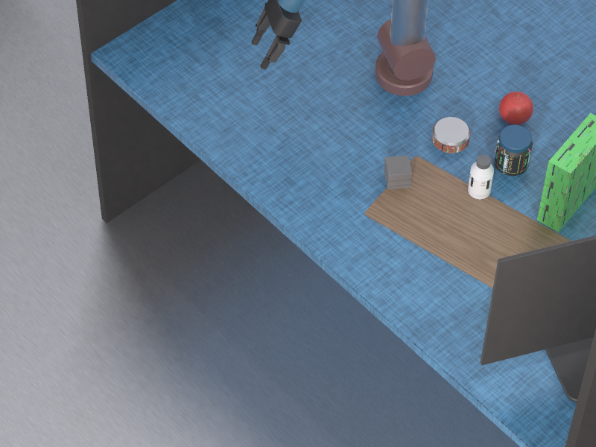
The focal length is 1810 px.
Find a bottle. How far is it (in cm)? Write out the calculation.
Pixel: (480, 178)
Opposite edges: (470, 175), (492, 178)
Apparent size = sqrt((492 - 470)^2 + (178 - 175)^2) = 22 px
Physical size: about 4.8 cm
Distance from the camera = focal length * physical size / apparent size = 1810 * 4.8 / 22 = 394.9 cm
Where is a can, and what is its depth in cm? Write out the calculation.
Pixel: (451, 135)
Opposite edges: (432, 135), (469, 135)
Apparent size = 469 - 432 = 37 px
Physical size: about 8.3 cm
Distance from the camera = focal length * physical size / apparent size = 1810 * 8.3 / 37 = 406.0 cm
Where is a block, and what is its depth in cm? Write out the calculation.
Pixel: (398, 172)
Opposite edges: (396, 156), (399, 188)
Apparent size = sqrt((399 - 396)^2 + (188 - 156)^2) = 32 px
Physical size: about 7.1 cm
Distance from the camera = focal length * physical size / apparent size = 1810 * 7.1 / 32 = 401.6 cm
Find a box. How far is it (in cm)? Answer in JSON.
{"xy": [570, 176], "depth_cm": 377.5}
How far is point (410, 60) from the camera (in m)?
4.08
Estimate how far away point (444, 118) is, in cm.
407.6
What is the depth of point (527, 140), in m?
3.96
